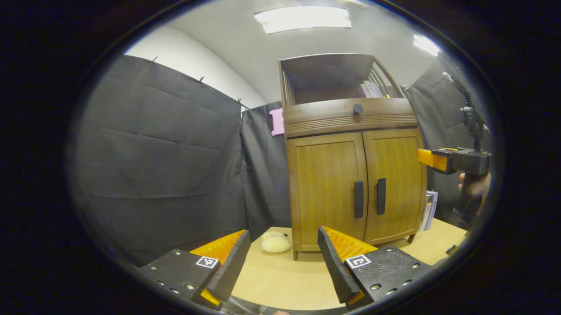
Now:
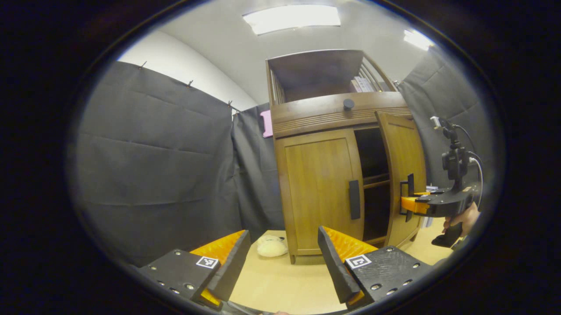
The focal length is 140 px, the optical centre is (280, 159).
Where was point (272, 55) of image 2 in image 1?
[284, 55]
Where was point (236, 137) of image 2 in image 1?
[245, 134]
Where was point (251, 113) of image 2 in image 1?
[260, 111]
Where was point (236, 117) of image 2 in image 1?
[245, 114]
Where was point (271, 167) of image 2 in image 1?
[278, 165]
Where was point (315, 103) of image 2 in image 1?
[326, 106]
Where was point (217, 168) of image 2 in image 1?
[225, 164]
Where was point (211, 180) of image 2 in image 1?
[218, 175]
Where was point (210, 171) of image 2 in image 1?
[218, 167]
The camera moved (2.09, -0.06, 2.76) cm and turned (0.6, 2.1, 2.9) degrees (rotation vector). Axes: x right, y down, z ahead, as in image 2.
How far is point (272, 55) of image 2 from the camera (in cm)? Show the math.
In image 1: (284, 55)
Lens distortion: too large to triangulate
Depth ≈ 196.0 cm
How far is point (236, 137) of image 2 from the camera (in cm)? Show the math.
In image 1: (245, 134)
Lens distortion: small
Corrected for the turn = (245, 134) rotated by (-0.6, -2.1, -2.9) degrees = (238, 137)
Shift in x = 238 - 236 = 2 px, too small to triangulate
Depth ≈ 150.9 cm
